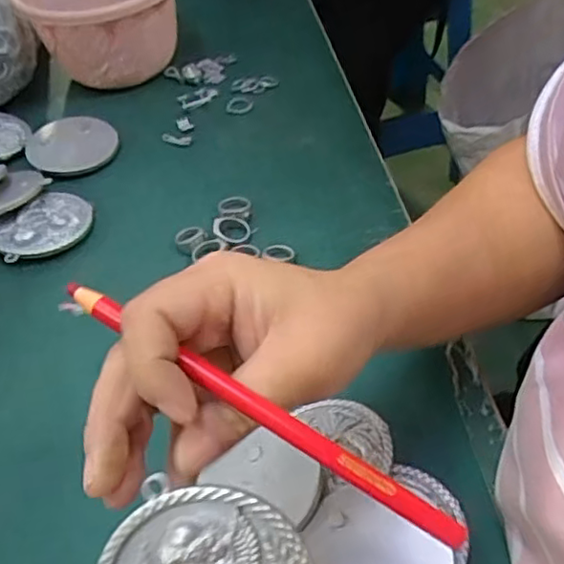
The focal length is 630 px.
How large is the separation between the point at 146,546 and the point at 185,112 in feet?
1.446

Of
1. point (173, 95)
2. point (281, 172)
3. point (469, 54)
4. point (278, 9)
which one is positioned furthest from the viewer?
point (469, 54)

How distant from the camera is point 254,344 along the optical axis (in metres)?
0.241

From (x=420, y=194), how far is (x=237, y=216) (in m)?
1.070

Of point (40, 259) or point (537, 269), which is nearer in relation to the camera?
point (537, 269)

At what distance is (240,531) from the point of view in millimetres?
210

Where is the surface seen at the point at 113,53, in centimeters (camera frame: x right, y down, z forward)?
(-14.9, -20.3, 58.5)

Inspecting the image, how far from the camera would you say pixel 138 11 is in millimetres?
550

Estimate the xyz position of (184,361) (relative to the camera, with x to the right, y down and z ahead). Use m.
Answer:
(-0.034, 0.029, 0.227)

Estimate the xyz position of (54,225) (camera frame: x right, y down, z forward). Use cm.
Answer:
(-17.1, -4.2, 49.0)

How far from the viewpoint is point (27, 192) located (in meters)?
0.502

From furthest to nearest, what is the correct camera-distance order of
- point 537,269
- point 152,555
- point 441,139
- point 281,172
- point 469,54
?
point 441,139, point 469,54, point 281,172, point 537,269, point 152,555

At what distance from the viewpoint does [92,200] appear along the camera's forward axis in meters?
0.513

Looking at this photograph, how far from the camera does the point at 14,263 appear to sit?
1.540ft

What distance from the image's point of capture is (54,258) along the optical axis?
475 mm

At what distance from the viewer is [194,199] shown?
19.85 inches

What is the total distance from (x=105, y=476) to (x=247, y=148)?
0.374m

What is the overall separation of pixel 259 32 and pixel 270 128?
0.526ft

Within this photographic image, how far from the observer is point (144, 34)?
1.915 ft

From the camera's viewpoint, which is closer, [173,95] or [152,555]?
[152,555]

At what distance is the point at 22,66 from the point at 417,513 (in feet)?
1.800

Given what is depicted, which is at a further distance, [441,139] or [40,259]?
[441,139]

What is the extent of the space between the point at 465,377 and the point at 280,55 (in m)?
0.390
